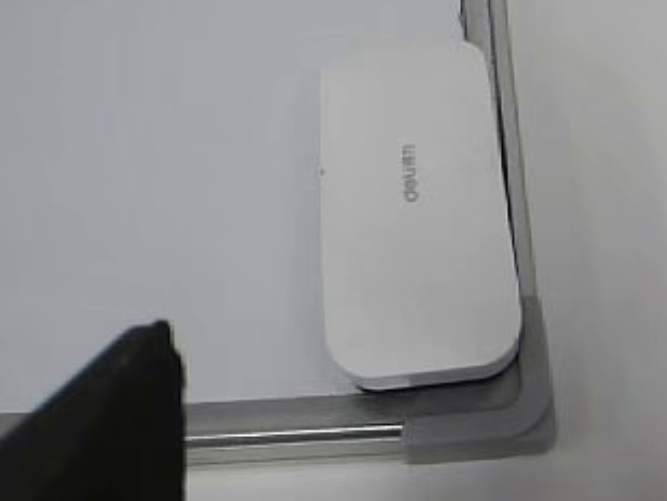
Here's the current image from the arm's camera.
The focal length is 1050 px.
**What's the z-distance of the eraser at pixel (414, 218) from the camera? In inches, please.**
14.3 inches

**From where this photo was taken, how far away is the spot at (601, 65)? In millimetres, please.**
404 millimetres

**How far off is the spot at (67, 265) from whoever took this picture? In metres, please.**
0.384 metres

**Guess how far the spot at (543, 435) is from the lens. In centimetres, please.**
32.7 centimetres

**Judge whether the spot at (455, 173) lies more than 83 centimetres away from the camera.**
no

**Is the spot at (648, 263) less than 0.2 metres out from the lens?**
no

